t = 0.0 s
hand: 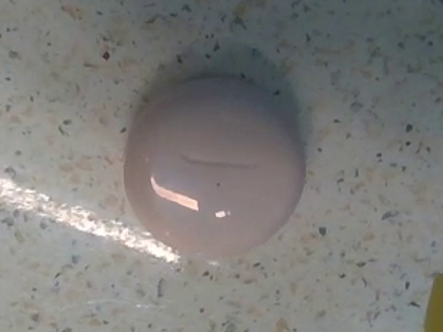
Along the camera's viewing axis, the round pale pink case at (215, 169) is 143 millimetres out.
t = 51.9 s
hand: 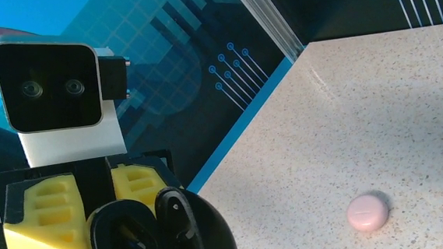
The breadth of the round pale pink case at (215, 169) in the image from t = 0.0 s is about 48 millimetres.
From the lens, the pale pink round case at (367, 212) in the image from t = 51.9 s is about 369 millimetres away.
